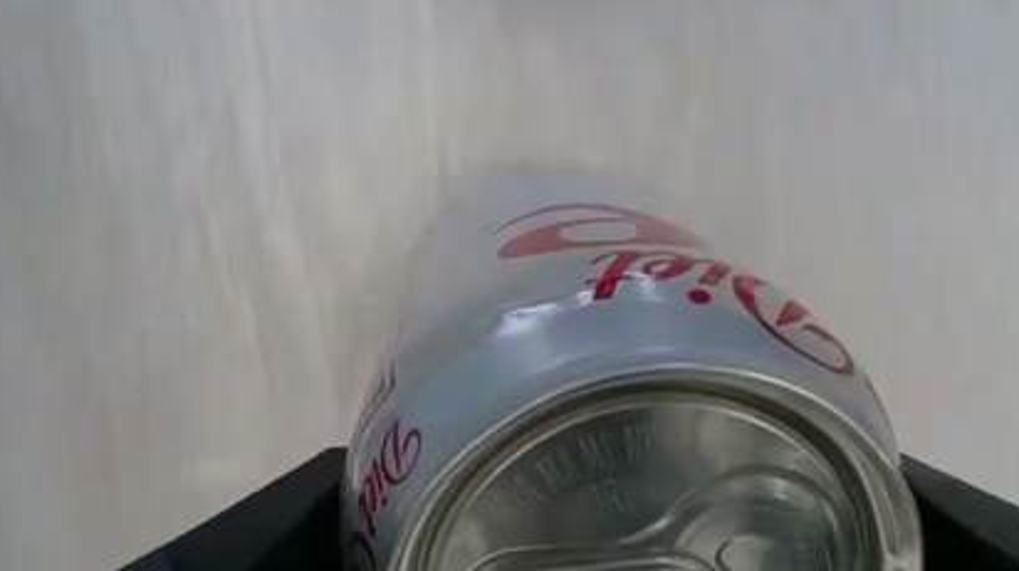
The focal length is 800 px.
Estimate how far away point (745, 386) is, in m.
0.079
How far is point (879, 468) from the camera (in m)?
0.081
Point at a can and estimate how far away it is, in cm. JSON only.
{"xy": [634, 549], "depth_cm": 8.3}
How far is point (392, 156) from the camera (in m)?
0.190
